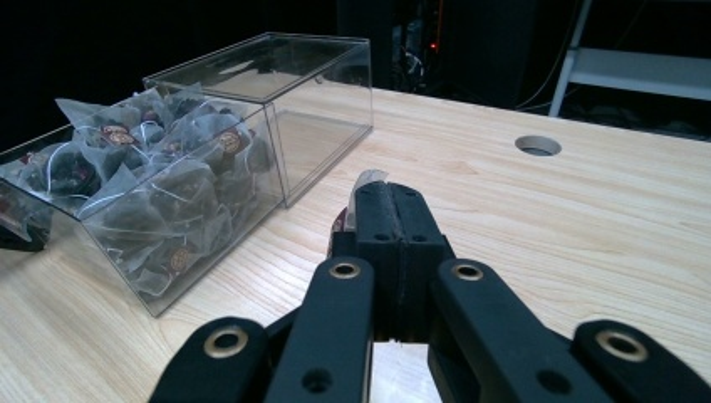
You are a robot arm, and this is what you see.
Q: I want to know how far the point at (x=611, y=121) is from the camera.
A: 180.1 centimeters
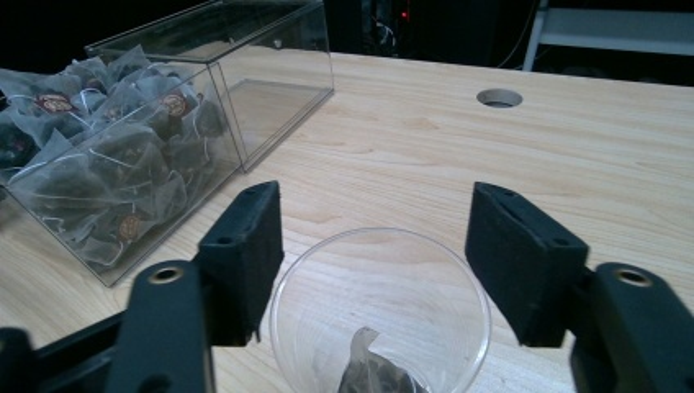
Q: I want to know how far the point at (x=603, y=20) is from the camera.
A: 155.3 centimeters
